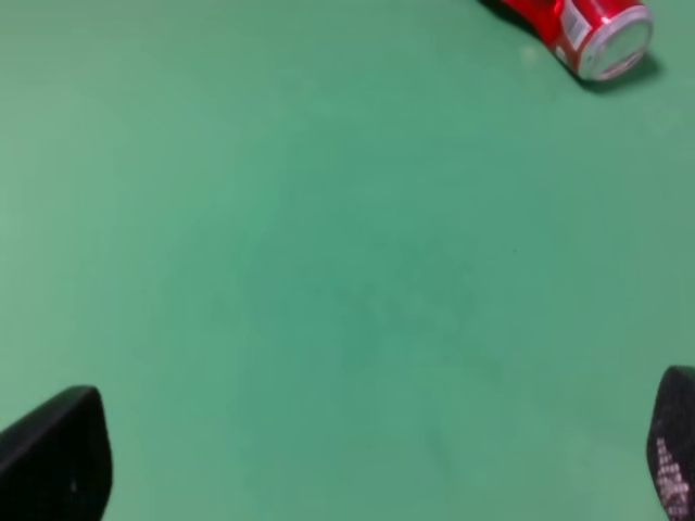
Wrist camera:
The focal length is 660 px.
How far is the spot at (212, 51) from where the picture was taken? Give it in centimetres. Approximately 46.3 cm.
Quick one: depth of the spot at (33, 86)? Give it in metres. Approximately 0.450 m.
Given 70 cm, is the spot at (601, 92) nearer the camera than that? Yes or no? Yes.
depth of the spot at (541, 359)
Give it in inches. Approximately 13.8 in.
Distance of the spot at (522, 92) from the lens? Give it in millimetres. Approximately 439 mm.
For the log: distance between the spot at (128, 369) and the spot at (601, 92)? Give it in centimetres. Approximately 34.0 cm.
